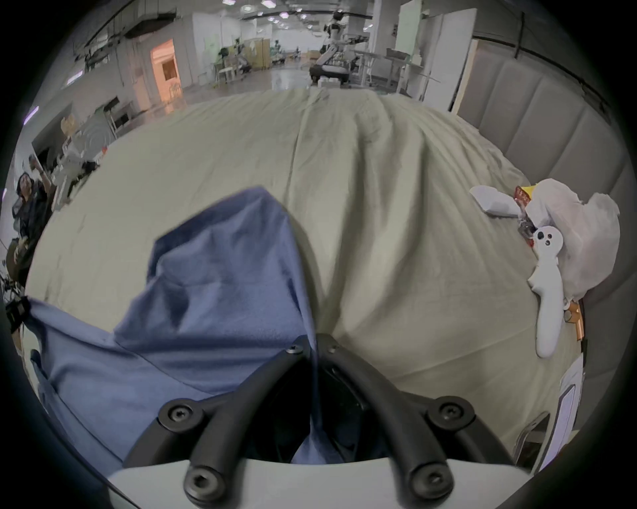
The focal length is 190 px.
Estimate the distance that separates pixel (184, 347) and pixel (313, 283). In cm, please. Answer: ~11.6 cm
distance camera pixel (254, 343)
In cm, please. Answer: ~11.8 cm
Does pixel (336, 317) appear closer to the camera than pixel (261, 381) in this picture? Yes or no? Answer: No
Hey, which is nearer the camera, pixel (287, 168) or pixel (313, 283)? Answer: Pixel (313, 283)
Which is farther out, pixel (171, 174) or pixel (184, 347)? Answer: Pixel (171, 174)
